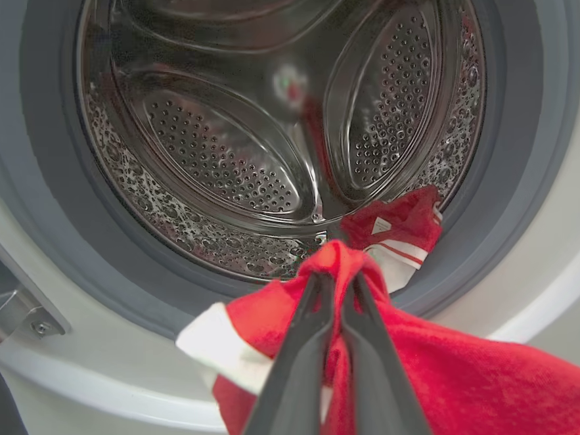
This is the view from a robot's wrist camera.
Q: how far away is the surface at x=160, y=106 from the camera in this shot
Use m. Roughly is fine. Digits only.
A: 0.51
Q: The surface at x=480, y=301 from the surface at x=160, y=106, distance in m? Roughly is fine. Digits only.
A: 0.49
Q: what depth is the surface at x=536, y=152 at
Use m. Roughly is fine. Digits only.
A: 0.16
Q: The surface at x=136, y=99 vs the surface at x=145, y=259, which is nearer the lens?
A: surface at x=145, y=259
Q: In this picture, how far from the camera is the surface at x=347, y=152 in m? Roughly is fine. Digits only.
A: 0.54
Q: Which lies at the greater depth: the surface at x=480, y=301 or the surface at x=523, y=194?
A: surface at x=480, y=301
